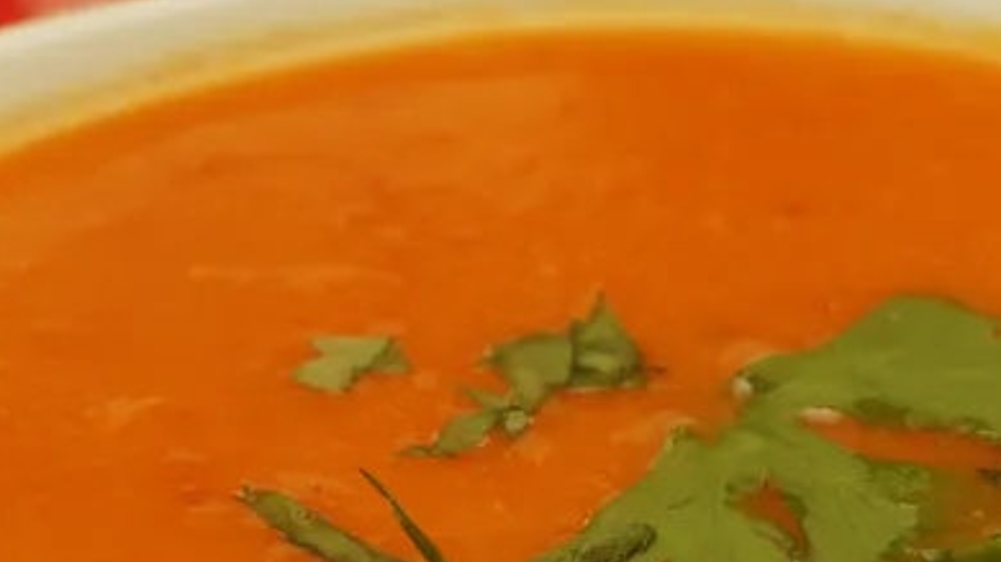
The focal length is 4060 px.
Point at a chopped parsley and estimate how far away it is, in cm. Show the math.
Position in the image: (753, 540)
Endpoints: (542, 560), (943, 488)
Size in pixels = sqrt((943 - 542)^2 + (560 - 488)^2) = 407 px
True size: about 3.4 cm
Distance = focal length * true size / size in pixels = 4060 * 3.4 / 407 = 33.9 cm
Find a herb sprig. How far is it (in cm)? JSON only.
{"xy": [953, 373], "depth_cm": 36.4}
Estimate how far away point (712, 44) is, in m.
0.441
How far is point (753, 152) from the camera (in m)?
0.416
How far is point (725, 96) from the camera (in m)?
0.430
